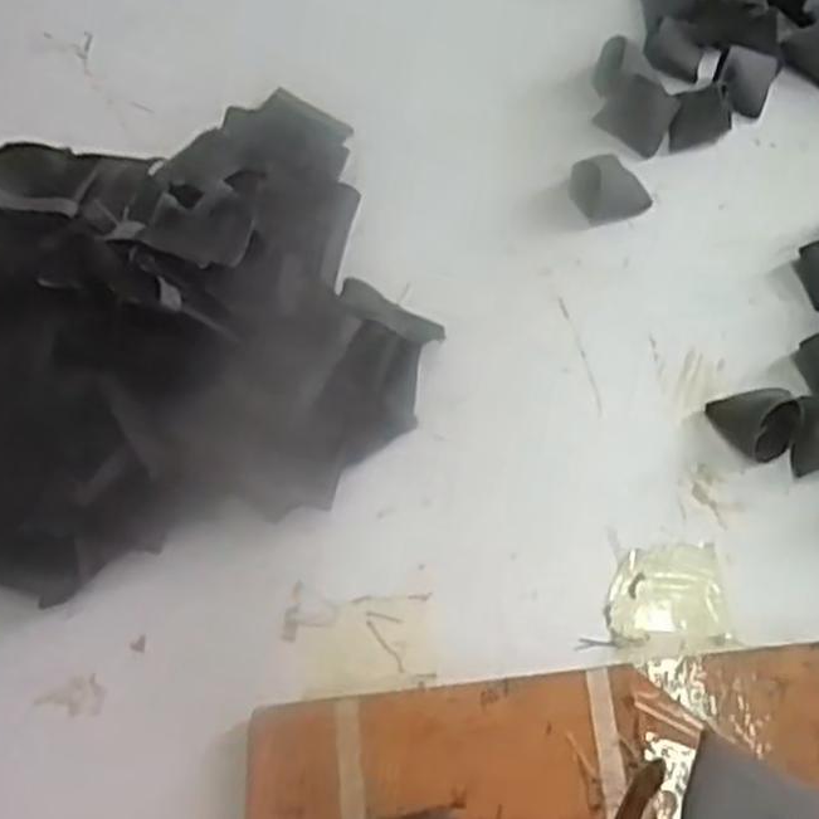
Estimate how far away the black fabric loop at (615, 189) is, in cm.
54.4
